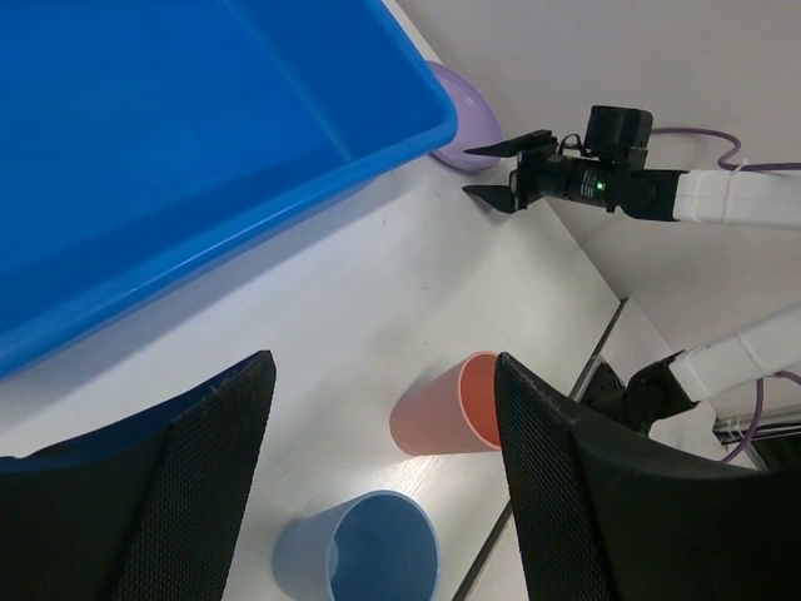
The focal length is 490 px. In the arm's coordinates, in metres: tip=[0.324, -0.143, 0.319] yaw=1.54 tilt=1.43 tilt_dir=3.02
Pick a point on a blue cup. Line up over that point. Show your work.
Blue cup: at (371, 547)
Spot straight below the gripper: (181, 492)
Gap right in the image ≈ 0.142 m
Gap up in the image ≈ -0.034 m
Image right, in the arm's axes = (cos(yaw), sin(yaw)) = (cos(1.54), sin(1.54)) = (0.031, 1.000)
Image up, in the arm's axes = (-sin(yaw), cos(yaw)) = (-1.000, 0.031)
Move = gap right · image right + gap up · image up = 0.142 · (0.031, 1.000) + (-0.034) · (-1.000, 0.031) = (0.038, 0.141) m
Goal = tip + move = (0.324, -0.143) + (0.038, 0.141) = (0.362, -0.002) m
Distance to move = √(0.038² + 0.141²) = 0.146 m
Lined up before the move (within 0.02 m)? 0.146 ≥ 0.02, so no
